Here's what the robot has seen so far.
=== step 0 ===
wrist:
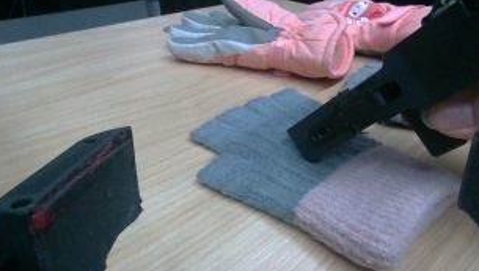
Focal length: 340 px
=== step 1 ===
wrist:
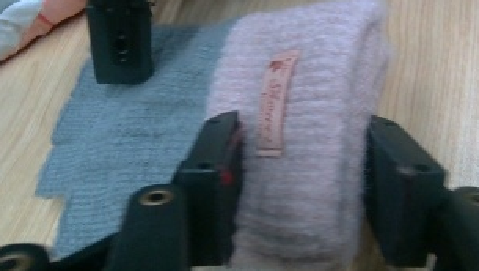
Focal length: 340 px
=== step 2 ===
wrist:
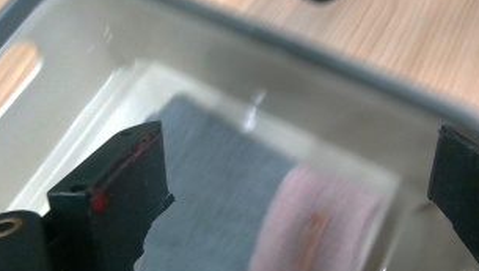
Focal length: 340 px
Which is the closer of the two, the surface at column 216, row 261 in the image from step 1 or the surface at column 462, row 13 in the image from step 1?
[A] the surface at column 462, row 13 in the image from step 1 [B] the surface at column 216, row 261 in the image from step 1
B
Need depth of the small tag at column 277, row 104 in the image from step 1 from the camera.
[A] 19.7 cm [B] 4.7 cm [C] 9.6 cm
C
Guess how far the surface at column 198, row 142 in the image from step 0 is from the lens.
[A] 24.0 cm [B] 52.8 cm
A
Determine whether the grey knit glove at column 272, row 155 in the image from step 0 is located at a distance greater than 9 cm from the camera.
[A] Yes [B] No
A
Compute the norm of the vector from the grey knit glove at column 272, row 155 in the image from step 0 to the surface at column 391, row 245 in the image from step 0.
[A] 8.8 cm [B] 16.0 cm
A
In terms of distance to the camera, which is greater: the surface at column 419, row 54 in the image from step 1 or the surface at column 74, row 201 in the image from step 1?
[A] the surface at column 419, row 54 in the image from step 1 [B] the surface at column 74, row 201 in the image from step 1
B
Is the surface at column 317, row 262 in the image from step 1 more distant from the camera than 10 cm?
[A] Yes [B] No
B
